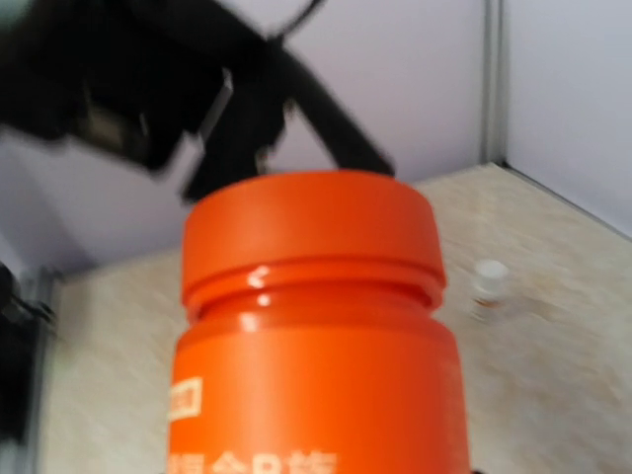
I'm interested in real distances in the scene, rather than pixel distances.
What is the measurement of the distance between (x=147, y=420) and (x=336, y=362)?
0.42 metres

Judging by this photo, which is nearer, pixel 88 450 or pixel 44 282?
pixel 88 450

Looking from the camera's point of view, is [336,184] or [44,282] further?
[44,282]

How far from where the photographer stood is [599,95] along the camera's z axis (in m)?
0.62

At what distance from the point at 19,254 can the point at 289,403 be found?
0.72 metres

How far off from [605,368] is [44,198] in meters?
0.69

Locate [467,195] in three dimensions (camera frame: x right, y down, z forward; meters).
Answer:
(0.235, -0.064, 0.736)

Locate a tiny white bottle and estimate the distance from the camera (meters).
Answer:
(488,285), 0.471 meters

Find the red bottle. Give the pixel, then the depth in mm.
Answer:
[313, 335], 66 mm

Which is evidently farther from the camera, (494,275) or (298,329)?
(494,275)

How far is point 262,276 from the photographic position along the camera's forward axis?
7.3 centimetres

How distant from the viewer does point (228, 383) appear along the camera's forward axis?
0.07 metres

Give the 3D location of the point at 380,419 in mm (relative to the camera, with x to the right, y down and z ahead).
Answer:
(9, 23, 62)

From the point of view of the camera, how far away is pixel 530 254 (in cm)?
58.8

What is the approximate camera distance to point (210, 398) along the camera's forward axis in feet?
0.22

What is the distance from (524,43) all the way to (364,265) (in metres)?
0.80

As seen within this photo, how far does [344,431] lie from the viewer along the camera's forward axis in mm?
60

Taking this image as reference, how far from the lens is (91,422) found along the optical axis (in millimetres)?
433

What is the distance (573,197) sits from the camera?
72.3 centimetres
